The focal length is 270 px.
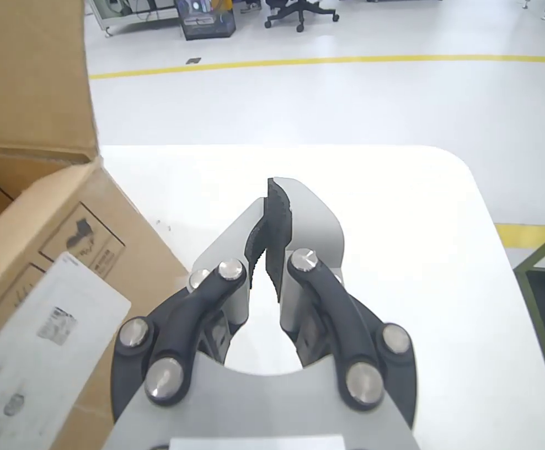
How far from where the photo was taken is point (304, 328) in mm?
88

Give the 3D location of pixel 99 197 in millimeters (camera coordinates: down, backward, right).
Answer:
(-16, -160, -107)

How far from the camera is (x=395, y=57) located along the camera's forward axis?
1724 mm

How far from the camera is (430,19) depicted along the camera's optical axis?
2.05 m

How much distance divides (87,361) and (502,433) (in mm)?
284

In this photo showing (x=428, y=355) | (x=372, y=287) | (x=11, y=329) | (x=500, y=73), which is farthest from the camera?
(x=500, y=73)

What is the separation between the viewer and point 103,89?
75.77 inches

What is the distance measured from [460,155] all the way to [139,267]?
1391 millimetres

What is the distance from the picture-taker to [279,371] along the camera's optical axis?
22.1 cm

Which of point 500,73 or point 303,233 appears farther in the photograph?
point 500,73

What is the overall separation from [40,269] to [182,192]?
0.23 meters

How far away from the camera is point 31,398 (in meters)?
0.14

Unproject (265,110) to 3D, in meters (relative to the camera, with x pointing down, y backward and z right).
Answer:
(-0.676, -1.518, -0.050)

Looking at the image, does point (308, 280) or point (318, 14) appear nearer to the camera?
point (308, 280)

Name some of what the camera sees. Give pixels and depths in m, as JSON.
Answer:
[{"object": "white paper label", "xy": [22, 359], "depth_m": 0.130}]

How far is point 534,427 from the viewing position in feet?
0.57

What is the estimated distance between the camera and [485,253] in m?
0.25

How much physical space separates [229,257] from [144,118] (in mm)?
1862
